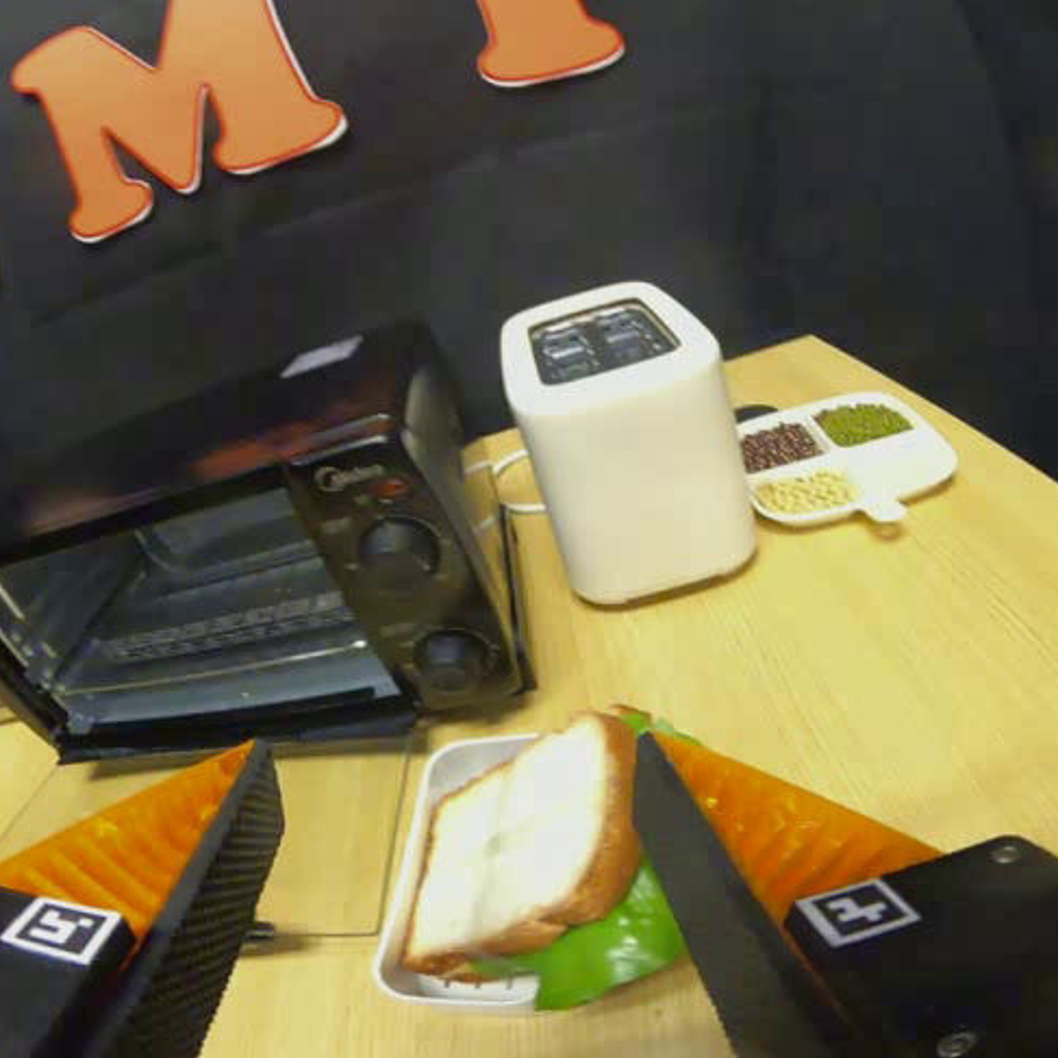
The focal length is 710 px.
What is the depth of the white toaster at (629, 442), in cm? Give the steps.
Real size ≈ 10.7 cm
Edges: (532, 470), (733, 413)
Size in the image = √((733 − 532)² + (470 − 413)²) = 209 px
Depth = focal length × real size / size in the image = 710 × 10.7 / 209 = 36.3 cm
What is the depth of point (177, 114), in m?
0.62
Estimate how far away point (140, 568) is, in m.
0.52
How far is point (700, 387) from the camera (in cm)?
33.0
